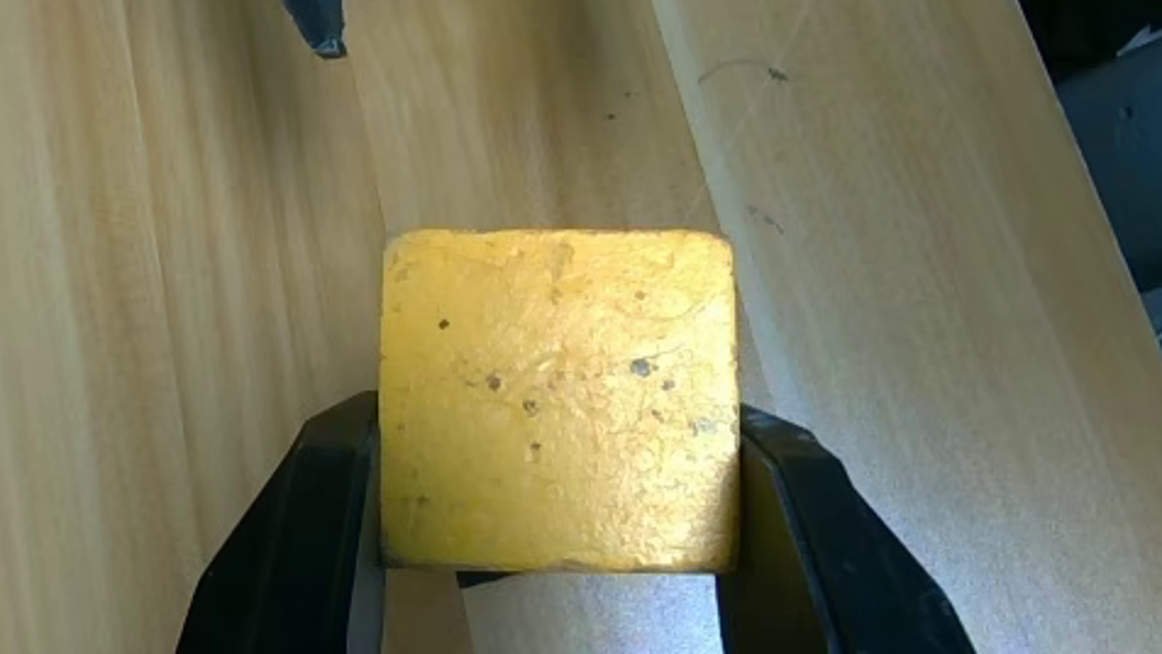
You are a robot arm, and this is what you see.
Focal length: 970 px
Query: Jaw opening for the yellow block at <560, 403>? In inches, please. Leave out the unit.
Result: 1.6
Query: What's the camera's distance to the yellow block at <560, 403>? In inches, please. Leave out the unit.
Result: 4.2
